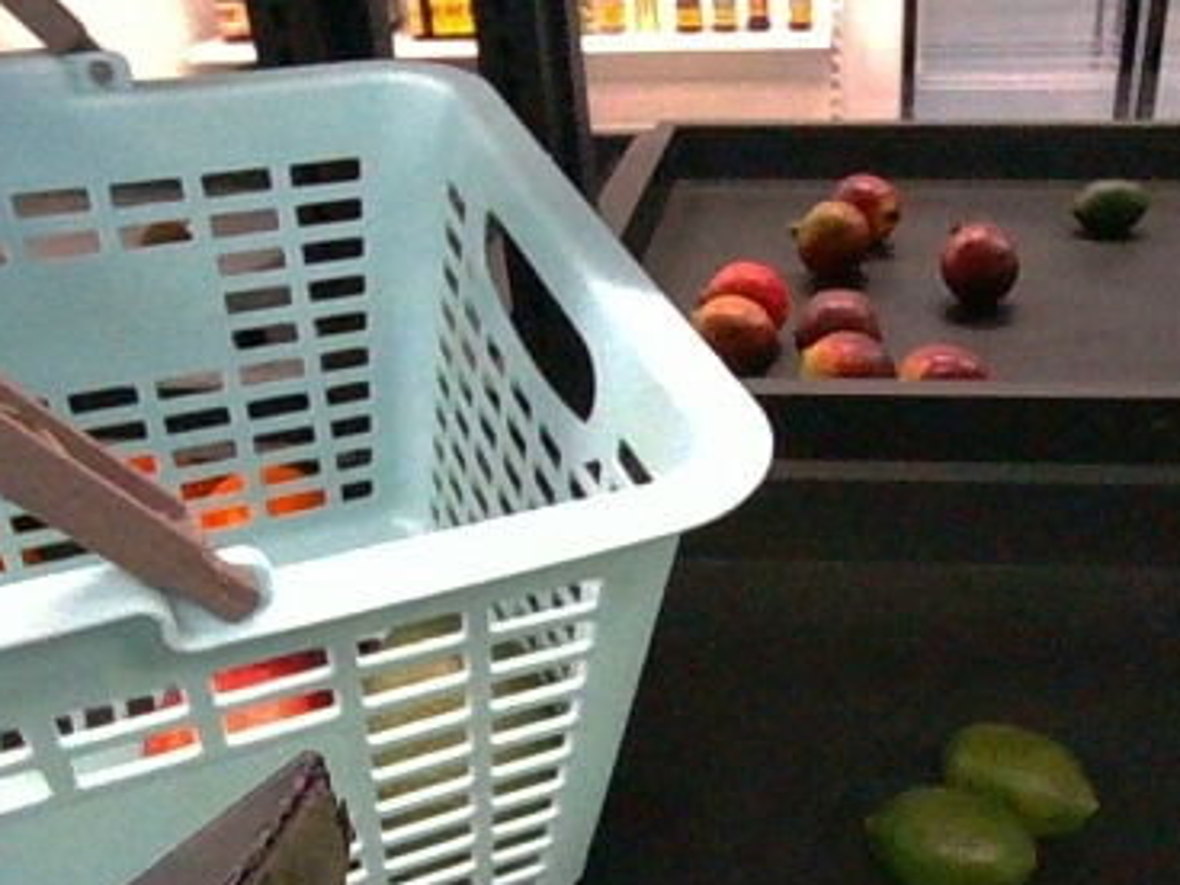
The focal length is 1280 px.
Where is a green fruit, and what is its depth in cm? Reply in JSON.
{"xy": [1008, 764], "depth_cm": 65.9}
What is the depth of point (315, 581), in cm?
24.7
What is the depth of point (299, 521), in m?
0.533
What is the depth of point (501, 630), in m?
0.295
